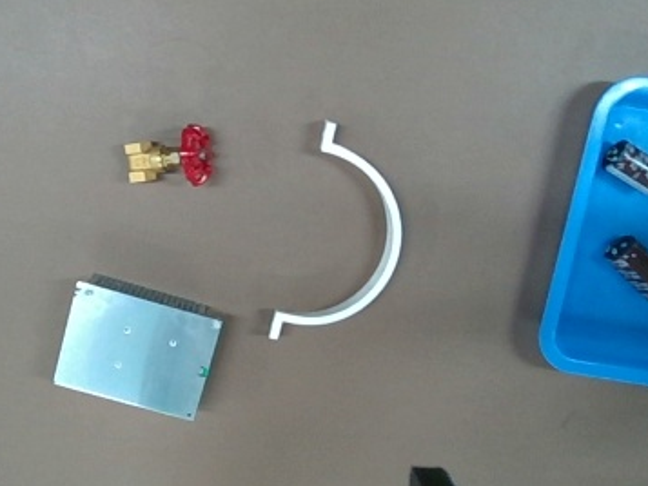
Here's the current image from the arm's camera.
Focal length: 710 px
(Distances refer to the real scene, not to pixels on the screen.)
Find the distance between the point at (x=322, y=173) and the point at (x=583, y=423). 13.8 in
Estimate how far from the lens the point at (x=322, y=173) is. 24.8 in
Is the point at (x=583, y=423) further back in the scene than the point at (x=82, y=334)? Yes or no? yes
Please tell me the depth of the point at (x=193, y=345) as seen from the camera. 23.9 in
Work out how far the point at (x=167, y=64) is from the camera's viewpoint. 23.5 in
